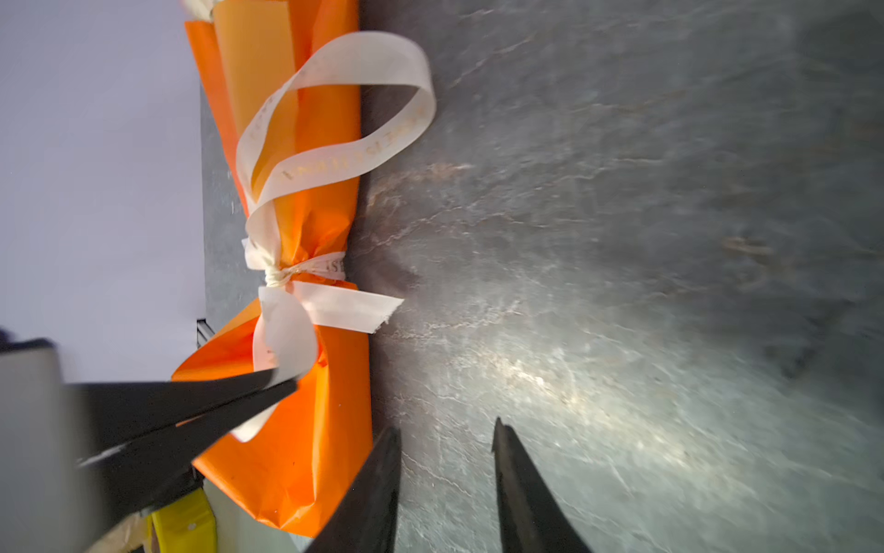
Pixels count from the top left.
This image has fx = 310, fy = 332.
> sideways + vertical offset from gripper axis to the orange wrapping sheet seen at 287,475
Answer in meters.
It's 0.114 m left and 0.140 m down.
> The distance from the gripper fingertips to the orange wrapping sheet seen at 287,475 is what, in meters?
0.196 m, roughly.
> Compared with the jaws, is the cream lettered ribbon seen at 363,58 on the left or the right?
From what I can see, left.
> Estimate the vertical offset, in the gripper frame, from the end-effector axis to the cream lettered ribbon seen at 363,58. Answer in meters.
It's 0.108 m up.
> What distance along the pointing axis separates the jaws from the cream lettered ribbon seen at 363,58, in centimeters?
The cream lettered ribbon seen at 363,58: 16.0 cm.
